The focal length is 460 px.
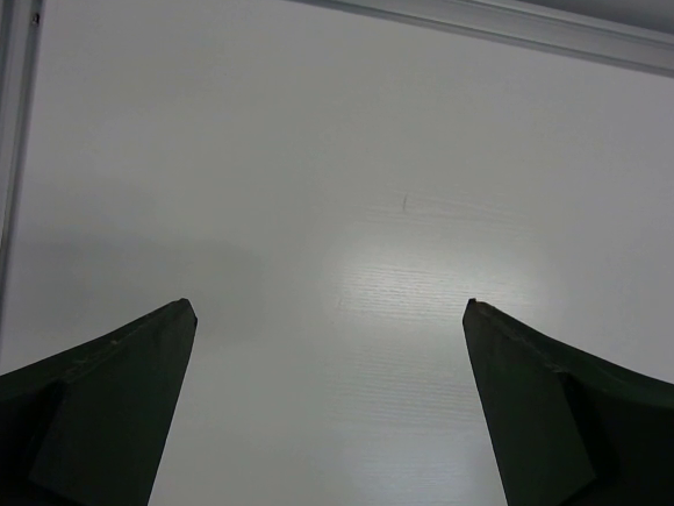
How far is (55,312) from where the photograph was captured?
0.39 m

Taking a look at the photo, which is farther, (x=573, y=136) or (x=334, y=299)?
(x=573, y=136)

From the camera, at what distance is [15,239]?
1.270ft

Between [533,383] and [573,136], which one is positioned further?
[573,136]

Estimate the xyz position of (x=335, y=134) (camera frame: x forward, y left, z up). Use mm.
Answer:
(428, 1, 111)

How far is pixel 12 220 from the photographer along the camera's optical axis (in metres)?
0.39

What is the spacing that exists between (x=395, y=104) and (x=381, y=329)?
0.712ft

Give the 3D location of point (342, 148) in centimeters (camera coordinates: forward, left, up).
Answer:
(42.9, -0.5, 9.8)

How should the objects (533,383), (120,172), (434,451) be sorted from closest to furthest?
1. (533,383)
2. (120,172)
3. (434,451)

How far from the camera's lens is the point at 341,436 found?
0.43 m

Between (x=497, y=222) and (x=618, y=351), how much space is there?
0.19 m

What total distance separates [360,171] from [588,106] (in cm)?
25.6

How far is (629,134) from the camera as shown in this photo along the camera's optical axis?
47.4 cm

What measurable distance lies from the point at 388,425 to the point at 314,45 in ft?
1.20

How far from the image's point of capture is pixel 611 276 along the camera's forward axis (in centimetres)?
46.9

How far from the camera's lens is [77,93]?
395 millimetres

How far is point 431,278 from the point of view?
442 mm

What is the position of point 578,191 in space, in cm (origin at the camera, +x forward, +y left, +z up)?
(46.5, -25.1, 6.4)

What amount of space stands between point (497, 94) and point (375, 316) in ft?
0.83

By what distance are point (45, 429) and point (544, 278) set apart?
462 millimetres

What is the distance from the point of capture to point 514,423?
0.342 feet

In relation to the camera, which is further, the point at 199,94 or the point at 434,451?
the point at 434,451

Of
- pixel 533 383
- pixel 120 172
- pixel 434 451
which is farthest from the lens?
pixel 434 451
